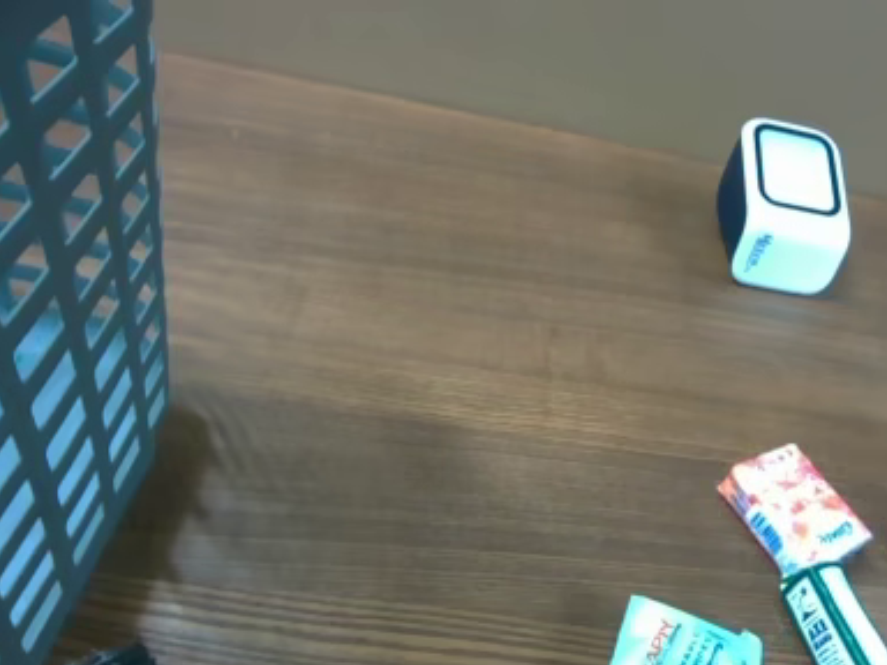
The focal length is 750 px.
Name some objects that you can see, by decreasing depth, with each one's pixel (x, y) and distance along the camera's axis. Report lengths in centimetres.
1. white black cube: [781, 206], 58.0 cm
2. pink snack packet: [802, 522], 42.2 cm

